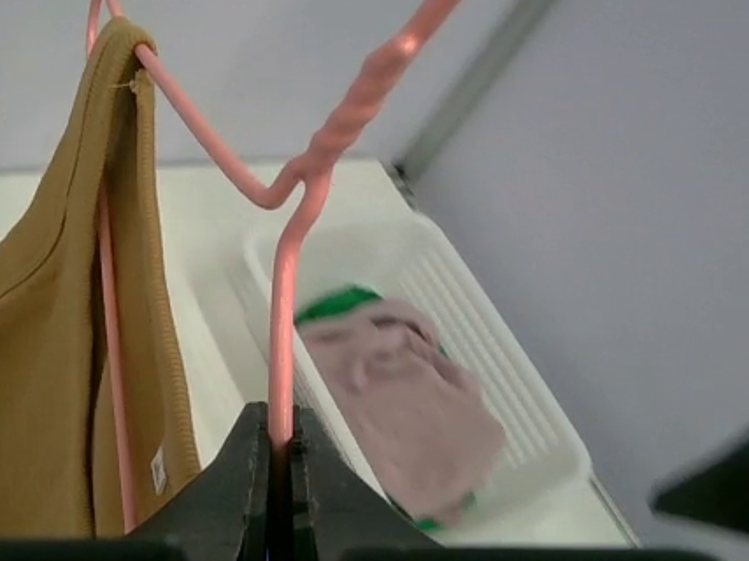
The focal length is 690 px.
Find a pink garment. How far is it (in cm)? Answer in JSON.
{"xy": [427, 433], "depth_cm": 58.8}
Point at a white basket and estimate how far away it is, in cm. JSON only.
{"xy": [400, 258], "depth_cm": 81.0}
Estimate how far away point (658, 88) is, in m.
0.753
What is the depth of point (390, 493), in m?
0.589
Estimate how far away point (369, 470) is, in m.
0.563
